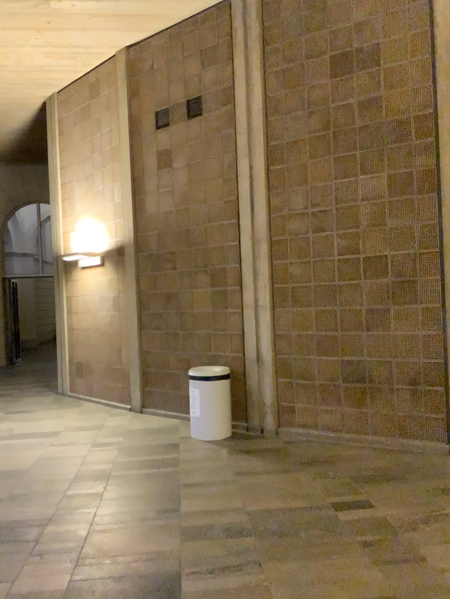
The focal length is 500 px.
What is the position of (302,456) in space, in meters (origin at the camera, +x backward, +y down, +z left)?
(-4.55, 1.49, -0.71)

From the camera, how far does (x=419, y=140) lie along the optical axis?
458 cm

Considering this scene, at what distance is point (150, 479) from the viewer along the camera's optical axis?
4082 millimetres

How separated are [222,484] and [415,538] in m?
1.49

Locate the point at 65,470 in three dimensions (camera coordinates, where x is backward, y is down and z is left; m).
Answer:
(-4.36, 1.55, 1.38)

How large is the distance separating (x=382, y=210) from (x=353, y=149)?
679 millimetres

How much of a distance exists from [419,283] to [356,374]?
1074mm

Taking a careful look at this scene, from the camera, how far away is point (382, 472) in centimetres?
407

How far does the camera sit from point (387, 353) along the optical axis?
478cm

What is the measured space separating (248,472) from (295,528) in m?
1.04

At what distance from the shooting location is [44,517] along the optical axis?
11.3 ft

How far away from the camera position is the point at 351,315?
495 centimetres

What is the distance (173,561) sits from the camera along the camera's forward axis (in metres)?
2.84

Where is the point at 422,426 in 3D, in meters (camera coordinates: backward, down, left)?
(-4.63, 1.23, -1.83)

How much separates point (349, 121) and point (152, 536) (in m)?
4.06

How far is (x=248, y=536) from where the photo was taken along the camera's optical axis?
10.2 feet

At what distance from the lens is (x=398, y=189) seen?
4.68 m
